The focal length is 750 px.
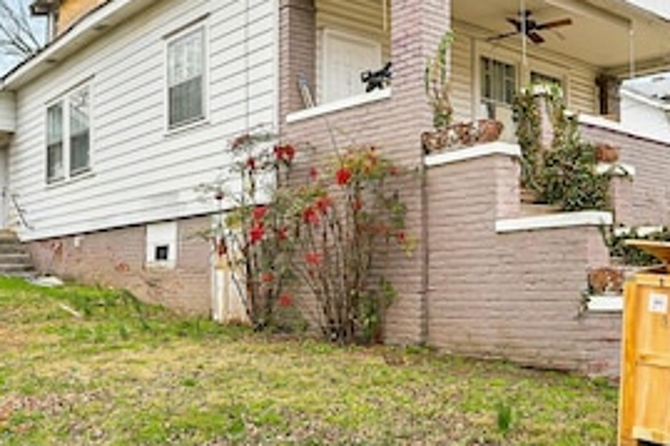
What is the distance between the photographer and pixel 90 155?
11679mm

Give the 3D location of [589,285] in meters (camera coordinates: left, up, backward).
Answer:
(-1.82, -0.46, -5.57)

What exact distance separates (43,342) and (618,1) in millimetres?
7851

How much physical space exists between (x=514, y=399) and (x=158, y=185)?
259 inches

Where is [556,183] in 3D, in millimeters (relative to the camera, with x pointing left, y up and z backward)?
(-1902, 335, -6703)

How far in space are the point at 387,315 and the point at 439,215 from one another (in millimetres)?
1073

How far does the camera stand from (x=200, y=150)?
928 cm

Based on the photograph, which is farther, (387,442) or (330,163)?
(330,163)

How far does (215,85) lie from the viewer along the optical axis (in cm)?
909

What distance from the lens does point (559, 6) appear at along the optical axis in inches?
387

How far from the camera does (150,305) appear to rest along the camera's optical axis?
994cm

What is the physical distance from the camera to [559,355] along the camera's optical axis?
18.6ft

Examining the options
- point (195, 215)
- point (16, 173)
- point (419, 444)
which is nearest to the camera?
point (419, 444)

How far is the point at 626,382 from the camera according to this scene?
3750 millimetres

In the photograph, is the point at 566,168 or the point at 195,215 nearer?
the point at 566,168

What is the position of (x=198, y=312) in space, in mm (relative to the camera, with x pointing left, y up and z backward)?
(1722, -1122, -9220)

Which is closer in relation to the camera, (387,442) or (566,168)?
(387,442)

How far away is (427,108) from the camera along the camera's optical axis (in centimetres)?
685

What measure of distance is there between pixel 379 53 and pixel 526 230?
14.0 ft

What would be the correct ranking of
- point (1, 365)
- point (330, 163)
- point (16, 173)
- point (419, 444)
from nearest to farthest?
point (419, 444)
point (1, 365)
point (330, 163)
point (16, 173)

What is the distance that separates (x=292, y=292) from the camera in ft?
25.5

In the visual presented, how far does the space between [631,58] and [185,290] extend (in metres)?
7.86

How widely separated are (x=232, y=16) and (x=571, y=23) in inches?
179
